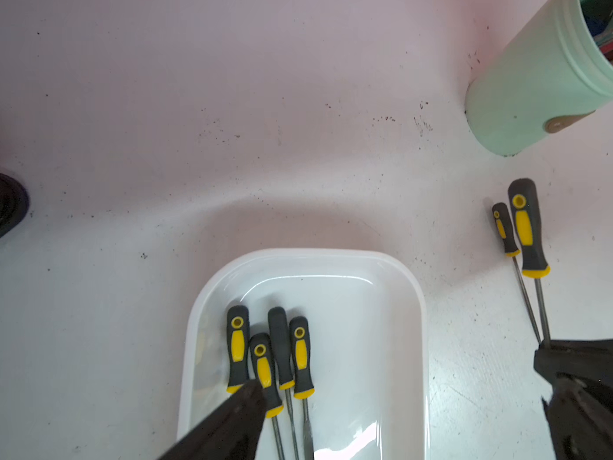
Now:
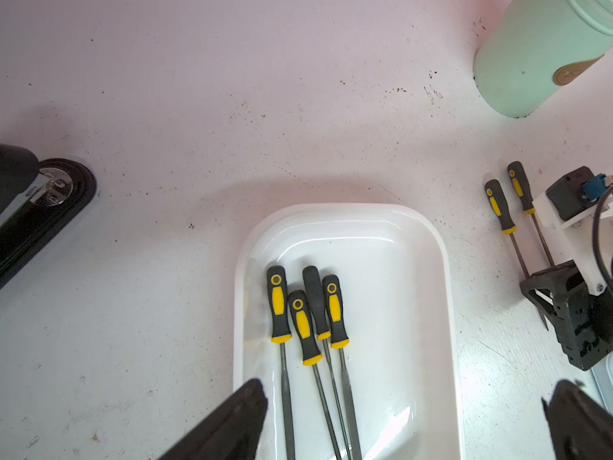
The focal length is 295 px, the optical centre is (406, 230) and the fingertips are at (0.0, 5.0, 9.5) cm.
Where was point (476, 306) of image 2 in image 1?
[452, 351]
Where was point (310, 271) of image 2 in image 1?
[277, 314]
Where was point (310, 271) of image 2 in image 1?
[277, 314]
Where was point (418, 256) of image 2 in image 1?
[395, 302]
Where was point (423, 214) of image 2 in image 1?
[403, 261]
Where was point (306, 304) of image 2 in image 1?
[269, 350]
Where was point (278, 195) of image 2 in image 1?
[247, 225]
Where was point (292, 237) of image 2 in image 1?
[259, 275]
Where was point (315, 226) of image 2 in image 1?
[286, 265]
